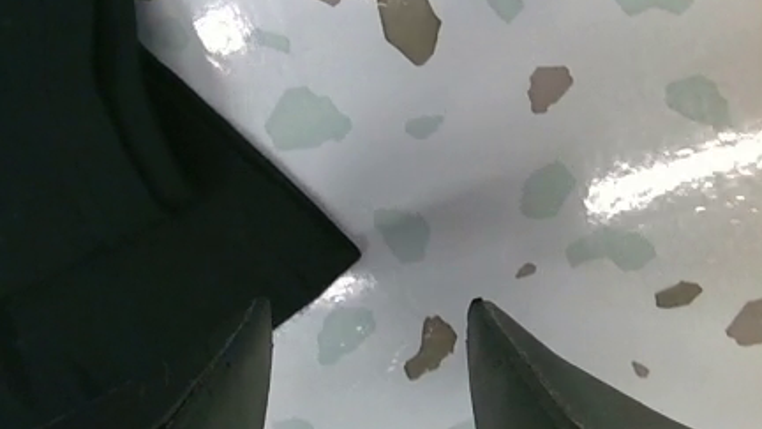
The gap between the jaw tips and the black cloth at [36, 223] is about 0.096 m.
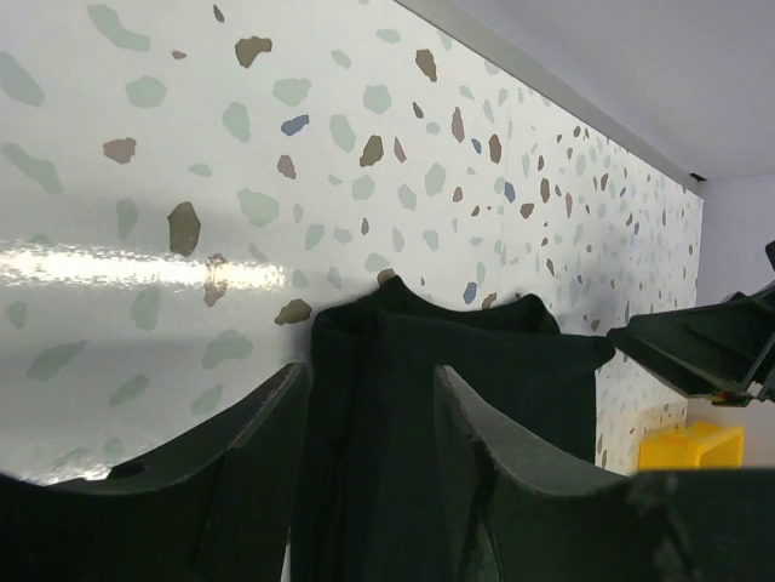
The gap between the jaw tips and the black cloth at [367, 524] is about 0.117 m.
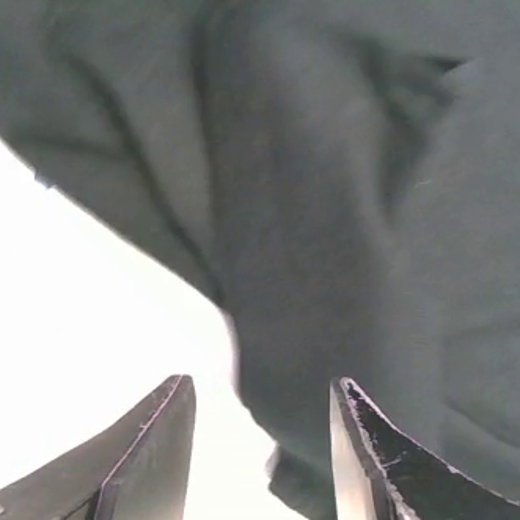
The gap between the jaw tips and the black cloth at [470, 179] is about 0.159 m.
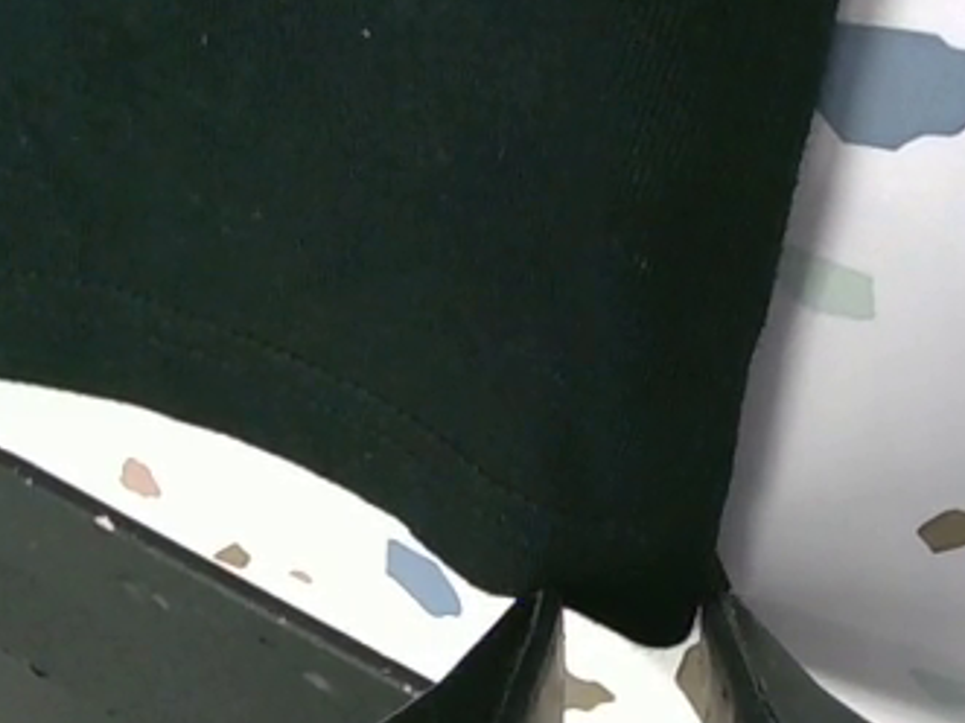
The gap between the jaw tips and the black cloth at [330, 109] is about 0.071 m.
